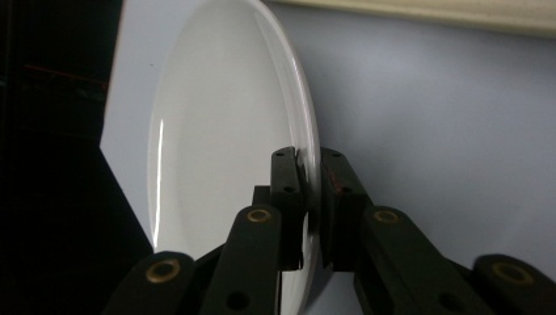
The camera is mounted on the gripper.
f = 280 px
3D dist the surface at column 99, row 50 to the surface at column 429, row 50 - 172 cm
the surface at column 83, row 15 vs the surface at column 429, row 50 nearer - The surface at column 429, row 50
the surface at column 466, row 232 camera distance - 9 cm
distance between the surface at column 466, row 232 and the surface at column 83, row 15 - 164 cm
camera-to-surface at column 143, row 168 distance - 30 cm
